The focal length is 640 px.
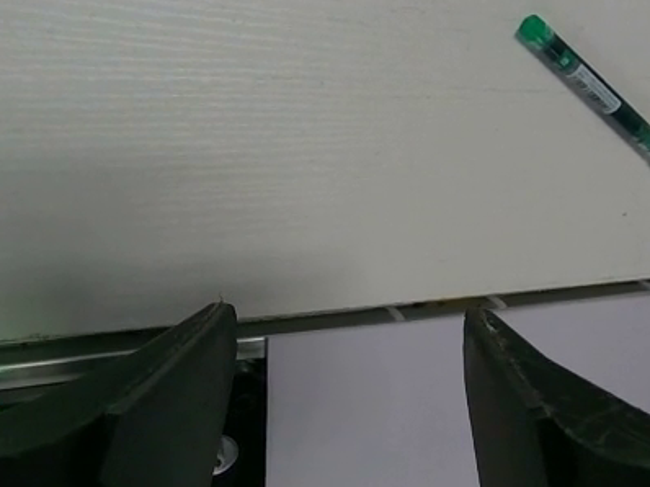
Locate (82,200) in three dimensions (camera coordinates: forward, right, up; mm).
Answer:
(225, -83, 15)

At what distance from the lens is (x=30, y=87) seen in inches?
8.19

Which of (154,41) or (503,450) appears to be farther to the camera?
(154,41)

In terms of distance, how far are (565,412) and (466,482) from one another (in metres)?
0.275

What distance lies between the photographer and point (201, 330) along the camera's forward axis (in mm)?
126

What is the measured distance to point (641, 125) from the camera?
27.8 cm

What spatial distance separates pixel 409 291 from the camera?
281mm

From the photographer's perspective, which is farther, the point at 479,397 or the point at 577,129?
the point at 577,129

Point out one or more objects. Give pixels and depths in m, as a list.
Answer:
- green-tipped pen (609, 105): 0.269 m

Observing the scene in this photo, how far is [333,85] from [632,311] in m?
0.205

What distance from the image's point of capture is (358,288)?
0.891ft

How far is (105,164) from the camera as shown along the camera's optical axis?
0.732 feet

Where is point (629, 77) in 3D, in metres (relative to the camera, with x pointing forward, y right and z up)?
(0.278, 0.137, 0.075)

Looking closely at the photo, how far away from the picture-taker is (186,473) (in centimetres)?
11.3

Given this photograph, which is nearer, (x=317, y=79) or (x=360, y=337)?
(x=317, y=79)

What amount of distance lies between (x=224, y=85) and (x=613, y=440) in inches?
7.35

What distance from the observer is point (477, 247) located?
28.4 cm

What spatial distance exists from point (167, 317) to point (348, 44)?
12.3 centimetres
